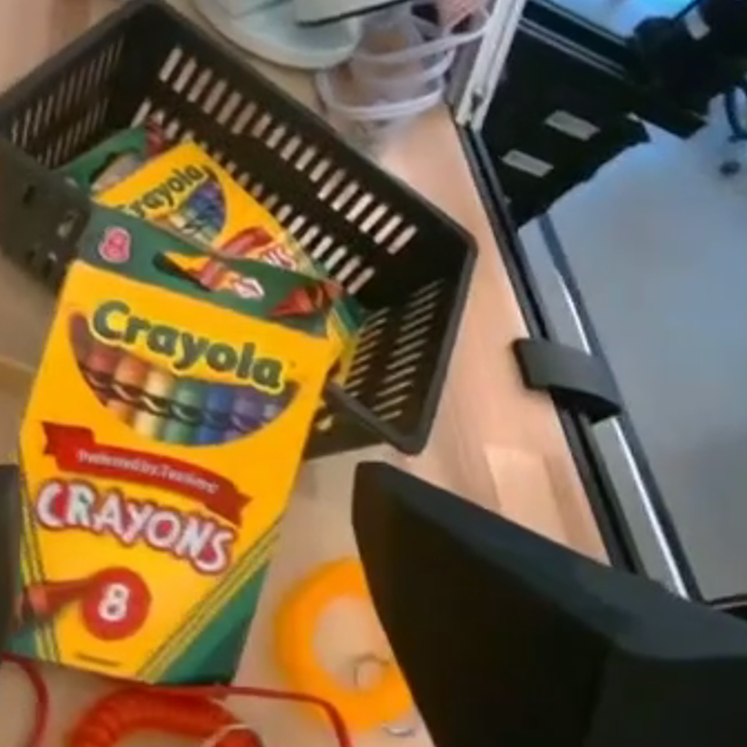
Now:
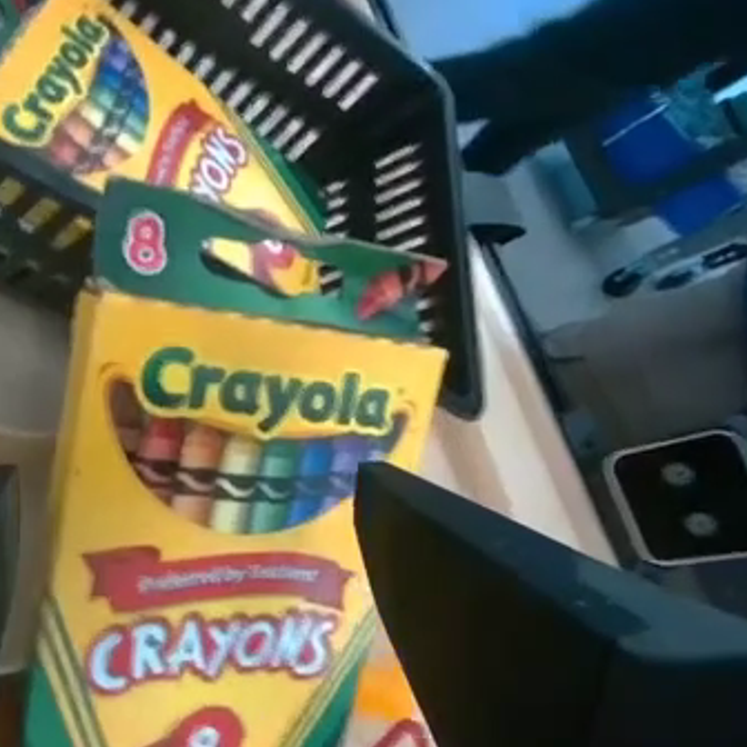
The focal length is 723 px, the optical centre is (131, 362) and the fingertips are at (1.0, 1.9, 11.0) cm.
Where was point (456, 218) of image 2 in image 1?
[450, 327]
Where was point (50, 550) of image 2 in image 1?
[22, 414]
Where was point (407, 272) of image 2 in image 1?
[313, 291]
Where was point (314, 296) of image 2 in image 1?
[232, 293]
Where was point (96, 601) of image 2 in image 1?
[47, 457]
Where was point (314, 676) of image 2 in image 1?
[212, 574]
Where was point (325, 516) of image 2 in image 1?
[227, 445]
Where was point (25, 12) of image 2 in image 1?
[151, 157]
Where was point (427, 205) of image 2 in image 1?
[434, 319]
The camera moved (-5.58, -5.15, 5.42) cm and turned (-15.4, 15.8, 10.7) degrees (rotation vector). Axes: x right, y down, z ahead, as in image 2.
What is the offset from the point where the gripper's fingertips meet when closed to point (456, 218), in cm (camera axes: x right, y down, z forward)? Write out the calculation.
Match in image 1: (450, 327)
Lens distortion: small
With the camera's turn undone = (450, 327) rotated by (15.4, -15.8, -10.7) degrees = (215, 95)
Disparity in x = 215 - 456 = -241 px
Pixels from centre = 215 - 131 = 84 px
Depth = (focal length * move right - pixels from centre * move ahead) / disparity = (723 * (-5.58) - 84 * 5.42) / (-241) = (-4034.34 - 455.28) / (-241) = -4489.62 / (-241) = 18.6 cm
Right of the camera = (x - centre x) * depth / focal length = (456 - 131) * 18.6 / 723 = 8.4 cm
Down from the camera = (y - centre y) * depth / focal length = (218 - 362) * 18.6 / 723 = -3.7 cm
Offset = (right, down, depth) - fingertips = (8.4, -3.7, 18.6) - (1.0, 1.9, 11.0) = (7.4, -5.6, 7.6) cm
Between the fingers? no
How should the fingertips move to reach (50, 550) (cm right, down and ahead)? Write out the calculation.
Match in image 1: (22, 414)
Lens distortion: small
With the camera's turn undone = (22, 414) rotated by (15.4, -15.8, -10.7) degrees = (-206, 255)
Disparity in y = 255 - 550 = -295 px
Pixels from centre = 255 - 362 = -107 px
Depth = (focal length * move down - pixels from centre * move ahead) / disparity = (723 * (-5.15) - (-107) * 5.42) / (-295) = (-3723.45 - (-579.94)) / (-295) = -3143.51 / (-295) = 10.7 cm
Right of the camera = (x - centre x) * depth / focal length = (50 - 131) * 10.7 / 723 = -1.2 cm
Down from the camera = (y - centre y) * depth / focal length = (550 - 362) * 10.7 / 723 = 2.8 cm
Offset = (right, down, depth) - fingertips = (-1.2, 2.8, 10.7) - (1.0, 1.9, 11.0) = (-2.2, 0.9, -0.3) cm
Between the fingers? maybe
